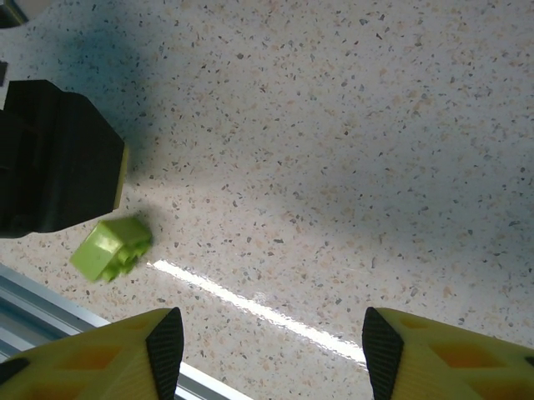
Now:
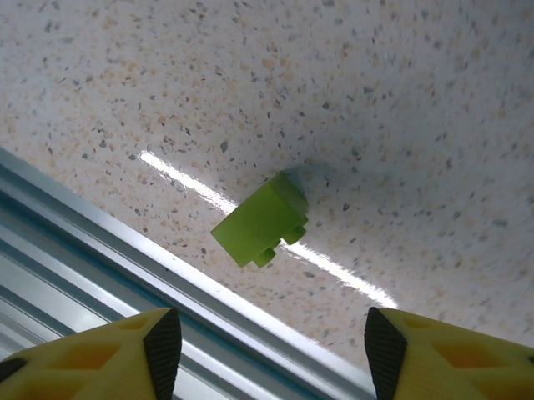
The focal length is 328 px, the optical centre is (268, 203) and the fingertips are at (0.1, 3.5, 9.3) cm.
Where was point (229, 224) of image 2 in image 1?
[79, 254]
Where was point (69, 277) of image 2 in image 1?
out of view
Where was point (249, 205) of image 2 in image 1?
[90, 240]
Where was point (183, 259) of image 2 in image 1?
[74, 302]
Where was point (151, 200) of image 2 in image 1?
[49, 258]
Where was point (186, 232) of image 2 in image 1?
[74, 279]
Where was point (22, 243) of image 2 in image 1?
out of view
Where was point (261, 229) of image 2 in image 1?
[100, 253]
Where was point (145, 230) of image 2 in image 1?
[46, 282]
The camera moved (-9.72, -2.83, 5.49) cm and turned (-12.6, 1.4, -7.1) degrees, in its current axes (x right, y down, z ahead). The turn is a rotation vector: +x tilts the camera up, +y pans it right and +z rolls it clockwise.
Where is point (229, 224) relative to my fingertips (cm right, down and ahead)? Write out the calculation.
Match in image 1: (79, 254)
Lens distortion: small
With the camera's turn undone = (79, 254) rotated by (12.6, -1.4, 7.1) degrees = (68, 157)
Shift in x = 68 - 229 = -161 px
Pixels from centre = 68 - 268 = -200 px
Depth = (focal length · move right - pixels from centre · move ahead) / shift = (328 · (-9.72) - (-200) · 5.49) / (-161) = (-3188.16 - (-1098)) / (-161) = -2090.16 / (-161) = 13.0 cm
Right of the camera = (x - centre x) · depth / focal length = (229 - 268) · 13.0 / 328 = -1.5 cm
Down from the camera = (y - centre y) · depth / focal length = (224 - 203) · 13.0 / 328 = 0.8 cm
From the fingertips = (right, down, depth) - fingertips = (-1.5, 0.8, 13.0) - (0.1, 3.5, 9.3) = (-1.6, -2.7, 3.7) cm
Would closing now pinch that exact spot? no
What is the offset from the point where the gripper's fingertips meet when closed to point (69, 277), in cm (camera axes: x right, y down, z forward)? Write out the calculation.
Match in image 1: out of view, so can't triangulate
Depth ≈ 18.6 cm
Right of the camera ≈ -11.4 cm
Down from the camera ≈ 4.3 cm
From the fingertips = (right, down, depth) - fingertips = (-11.4, 4.3, 18.6) - (0.1, 3.5, 9.3) = (-11.5, 0.8, 9.3) cm
Would closing now pinch that exact spot? no
